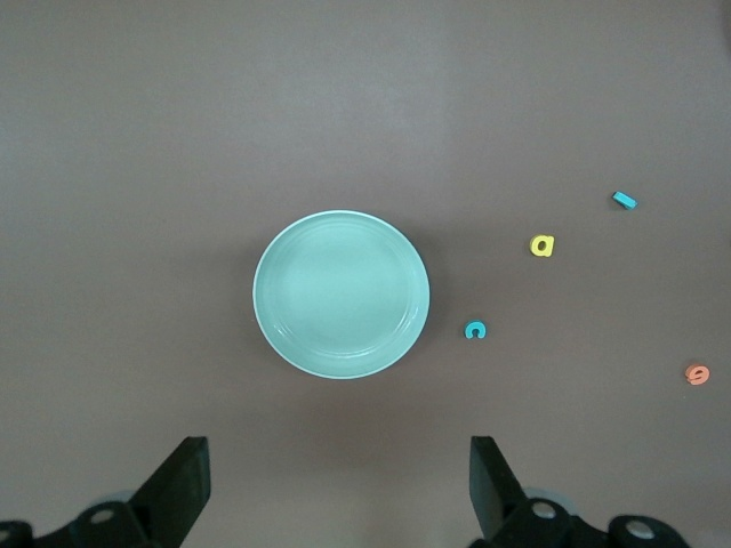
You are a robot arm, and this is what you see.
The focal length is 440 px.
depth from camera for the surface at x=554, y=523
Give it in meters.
Estimated at 0.099 m.

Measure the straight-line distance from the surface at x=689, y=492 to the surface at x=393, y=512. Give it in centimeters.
Roughly 40.8 cm.

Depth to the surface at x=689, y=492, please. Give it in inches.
The surface at x=689, y=492 sits about 23.8 in away.

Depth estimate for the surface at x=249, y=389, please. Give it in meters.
0.547 m, roughly.

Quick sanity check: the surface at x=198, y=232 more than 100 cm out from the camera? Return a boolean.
False

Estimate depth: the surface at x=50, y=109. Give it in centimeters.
46.0 cm, roughly.

